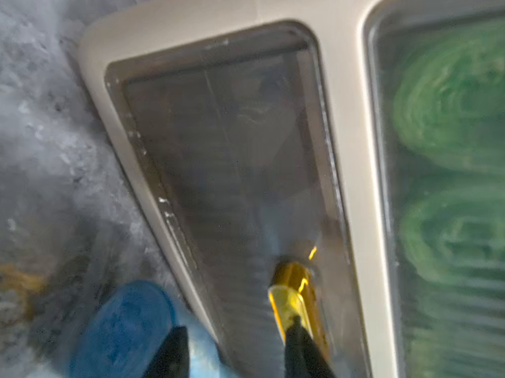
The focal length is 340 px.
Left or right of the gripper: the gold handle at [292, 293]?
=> For the gold handle at [292, 293], it's right.
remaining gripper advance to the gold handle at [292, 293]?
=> Roughly 0.9 cm ahead of the tips.
